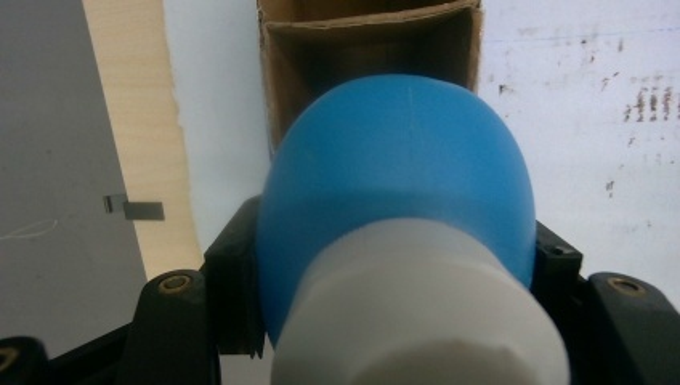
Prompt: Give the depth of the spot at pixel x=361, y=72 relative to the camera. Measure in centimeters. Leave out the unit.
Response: 31.3

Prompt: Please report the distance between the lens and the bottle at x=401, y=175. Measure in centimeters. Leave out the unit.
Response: 7.3

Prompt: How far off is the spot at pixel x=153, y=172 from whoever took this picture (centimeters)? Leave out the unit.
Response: 37.5

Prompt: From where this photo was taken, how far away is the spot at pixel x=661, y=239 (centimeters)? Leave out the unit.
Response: 34.5

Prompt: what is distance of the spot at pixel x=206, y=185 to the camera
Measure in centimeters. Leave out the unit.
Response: 36.6

